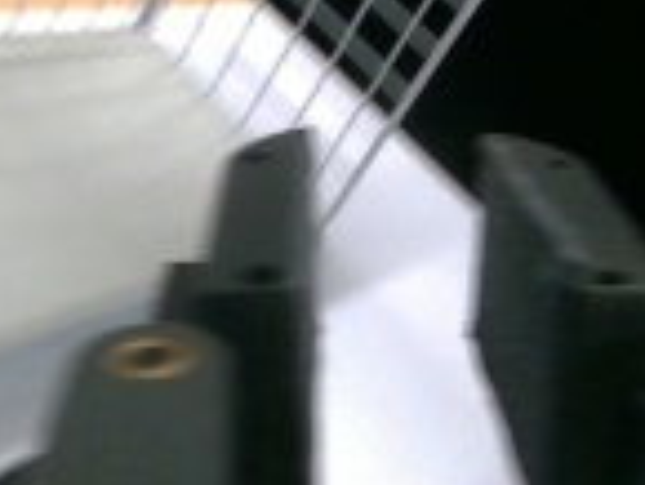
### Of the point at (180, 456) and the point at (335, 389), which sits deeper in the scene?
the point at (335, 389)

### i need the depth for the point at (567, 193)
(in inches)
about 3.9 in

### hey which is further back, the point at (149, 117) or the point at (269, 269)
the point at (149, 117)

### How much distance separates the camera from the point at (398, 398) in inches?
about 16.9 in

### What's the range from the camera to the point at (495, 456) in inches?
about 17.1 in

